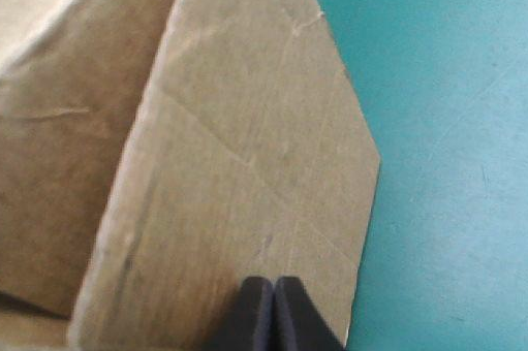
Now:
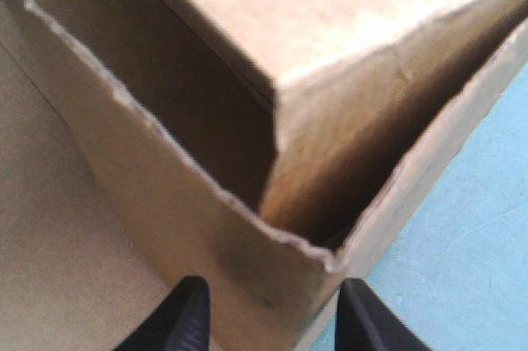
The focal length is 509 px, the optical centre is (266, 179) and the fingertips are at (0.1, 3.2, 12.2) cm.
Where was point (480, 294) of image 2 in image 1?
[476, 191]
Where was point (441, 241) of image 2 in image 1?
[421, 151]
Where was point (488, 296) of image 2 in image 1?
[485, 190]
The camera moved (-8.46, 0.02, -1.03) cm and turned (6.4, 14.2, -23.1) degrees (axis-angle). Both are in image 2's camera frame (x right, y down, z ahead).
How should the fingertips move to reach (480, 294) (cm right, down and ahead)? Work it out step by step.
Same point in image 1: (476, 191)
Lens distortion: small
Without the rotation = (476, 191) rotated by (-6.4, -14.2, 23.1) degrees = (314, 298)
Parallax in x = 314 − 480 = -166 px
Pixels from centre = 314 − 266 = 48 px
Depth = (focal length × move right − pixels from centre × move ahead) ÷ parallax = (509 × (-8.46) − 48 × (-1.03)) ÷ (-166) = (-4306.14 − (-49.44)) ÷ (-166) = -4256.7 ÷ (-166) = 25.6 cm
Right of the camera = (x − centre x) × depth ÷ focal length = (480 − 266) × 25.6 ÷ 509 = 10.8 cm
Down from the camera = (y − centre y) × depth ÷ focal length = (294 − 179) × 25.6 ÷ 509 = 5.8 cm
From the fingertips = (right, down, depth) − fingertips = (10.8, 5.8, 25.6) − (0.1, 3.2, 12.2) = (10.7, 2.6, 13.4) cm
Would closing now pinch that exact spot? no
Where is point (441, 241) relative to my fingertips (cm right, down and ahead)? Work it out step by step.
Same point in image 1: (421, 151)
Lens distortion: small
Without the rotation = (421, 151) rotated by (-6.4, -14.2, 23.1) degrees = (281, 243)
Parallax in x = 281 − 441 = -160 px
Pixels from centre = 281 − 266 = 15 px
Depth = (focal length × move right − pixels from centre × move ahead) ÷ parallax = (509 × (-8.46) − 15 × (-1.03)) ÷ (-160) = (-4306.14 − (-15.45)) ÷ (-160) = -4290.69 ÷ (-160) = 26.8 cm
Right of the camera = (x − centre x) × depth ÷ focal length = (441 − 266) × 26.8 ÷ 509 = 9.2 cm
Down from the camera = (y − centre y) × depth ÷ focal length = (241 − 179) × 26.8 ÷ 509 = 3.3 cm
From the fingertips = (right, down, depth) − fingertips = (9.2, 3.3, 26.8) − (0.1, 3.2, 12.2) = (9.1, 0.1, 14.6) cm
Would closing now pinch that exact spot? no
